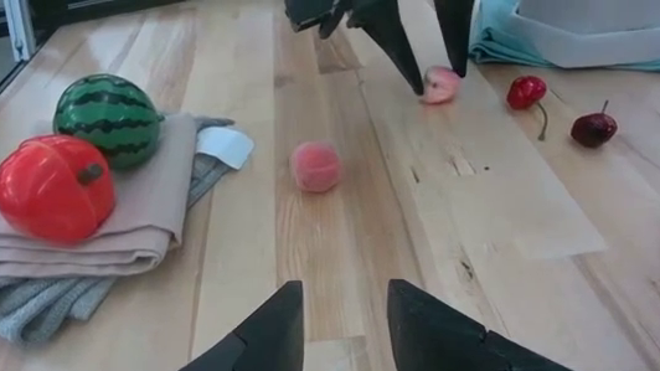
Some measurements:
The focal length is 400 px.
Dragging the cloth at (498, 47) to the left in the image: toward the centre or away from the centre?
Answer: Toward the centre
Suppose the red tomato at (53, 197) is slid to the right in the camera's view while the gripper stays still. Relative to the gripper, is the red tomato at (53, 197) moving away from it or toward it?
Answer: Toward it
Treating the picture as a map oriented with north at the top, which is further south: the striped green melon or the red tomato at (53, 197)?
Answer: The red tomato
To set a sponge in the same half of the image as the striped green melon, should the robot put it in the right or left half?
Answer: Left
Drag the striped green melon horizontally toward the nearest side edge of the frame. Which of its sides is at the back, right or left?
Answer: Right
